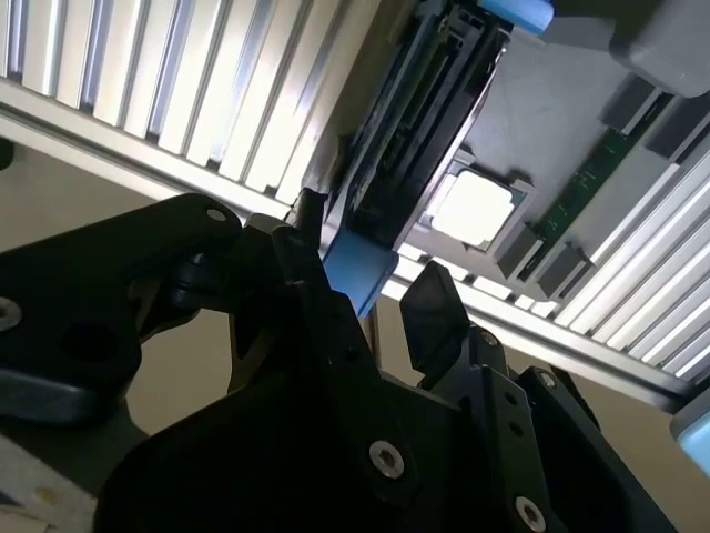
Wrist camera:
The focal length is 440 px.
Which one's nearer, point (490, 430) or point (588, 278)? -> Point (490, 430).
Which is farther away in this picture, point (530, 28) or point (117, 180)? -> Point (117, 180).
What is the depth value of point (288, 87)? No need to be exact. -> 11 inches.
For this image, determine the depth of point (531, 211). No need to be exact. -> 12 inches.
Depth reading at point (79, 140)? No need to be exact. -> 12 inches.
